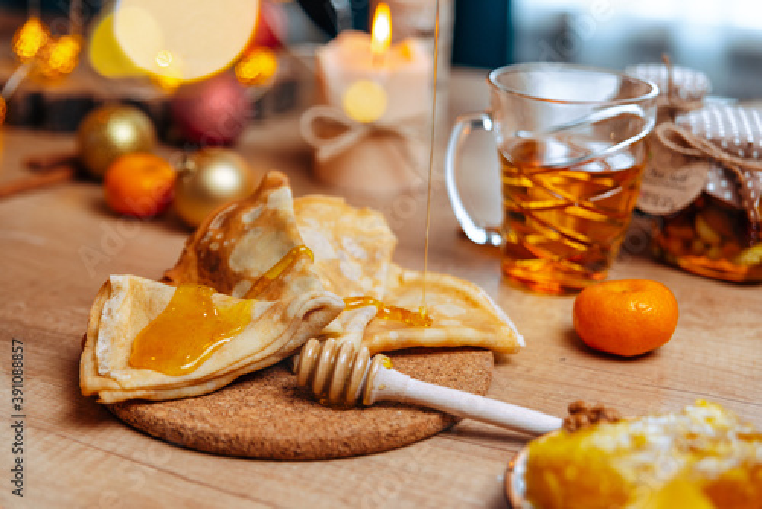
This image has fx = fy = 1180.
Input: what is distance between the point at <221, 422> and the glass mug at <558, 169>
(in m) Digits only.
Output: 0.254
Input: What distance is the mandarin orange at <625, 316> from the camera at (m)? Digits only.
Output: 0.618
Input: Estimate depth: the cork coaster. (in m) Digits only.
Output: 0.551
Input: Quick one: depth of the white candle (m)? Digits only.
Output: 0.850
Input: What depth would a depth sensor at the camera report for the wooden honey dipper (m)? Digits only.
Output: 0.554
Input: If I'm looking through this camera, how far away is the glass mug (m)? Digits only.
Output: 0.677
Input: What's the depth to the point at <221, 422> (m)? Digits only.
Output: 0.543
